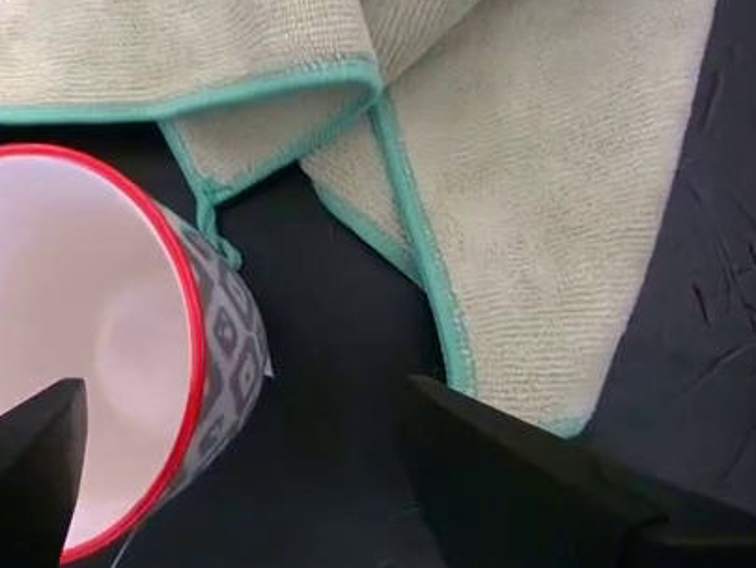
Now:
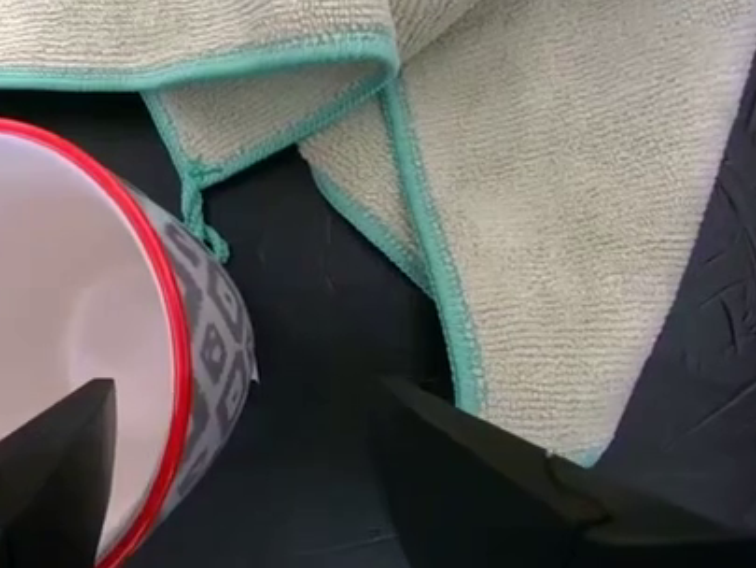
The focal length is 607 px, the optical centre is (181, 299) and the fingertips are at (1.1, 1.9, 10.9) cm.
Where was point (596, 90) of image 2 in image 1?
[564, 99]
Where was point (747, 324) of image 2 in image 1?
[717, 302]
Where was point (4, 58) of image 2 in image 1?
[35, 98]
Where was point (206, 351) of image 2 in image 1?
[218, 329]
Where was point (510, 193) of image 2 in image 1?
[491, 194]
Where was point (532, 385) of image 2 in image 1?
[516, 362]
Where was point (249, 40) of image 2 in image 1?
[248, 71]
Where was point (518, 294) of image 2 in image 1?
[500, 282]
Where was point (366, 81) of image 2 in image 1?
[355, 102]
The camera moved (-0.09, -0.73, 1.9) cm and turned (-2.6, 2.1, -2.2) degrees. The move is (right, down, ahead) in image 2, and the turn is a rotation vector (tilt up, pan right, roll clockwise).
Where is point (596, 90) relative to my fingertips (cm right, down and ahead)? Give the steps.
Match in image 1: (564, 99)
Lens distortion: small
Without the rotation = (564, 99) rotated by (2.6, -2.1, 2.2) degrees = (547, 87)
Shift in x = 547 - 596 = -49 px
Pixels from centre = 547 - 181 = 366 px
Depth = (focal length × move right - pixels from centre × move ahead) / shift = (607 × (-0.09) - 366 × 1.9) / (-49) = (-54.63 - 695.4) / (-49) = -750.03 / (-49) = 15.3 cm
Right of the camera = (x - centre x) × depth / focal length = (596 - 181) × 15.3 / 607 = 10.5 cm
Down from the camera = (y - centre y) × depth / focal length = (90 - 299) × 15.3 / 607 = -5.3 cm
Offset = (right, down, depth) - fingertips = (10.5, -5.3, 15.3) - (1.1, 1.9, 10.9) = (9.4, -7.2, 4.4) cm
Between the fingers? no
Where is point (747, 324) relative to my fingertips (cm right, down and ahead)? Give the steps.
Match in image 1: (717, 302)
Lens distortion: small
Without the rotation = (717, 302) rotated by (2.6, -2.1, 2.2) degrees = (679, 294)
Shift in x = 679 - 747 = -68 px
Pixels from centre = 679 - 181 = 498 px
Depth = (focal length × move right - pixels from centre × move ahead) / shift = (607 × (-0.09) - 498 × 1.9) / (-68) = (-54.63 - 946.2) / (-68) = -1000.83 / (-68) = 14.7 cm
Right of the camera ≈ 13.9 cm
Down from the camera ≈ 0.6 cm
Offset = (right, down, depth) - fingertips = (13.9, 0.6, 14.7) - (1.1, 1.9, 10.9) = (12.8, -1.3, 3.8) cm
Between the fingers? no
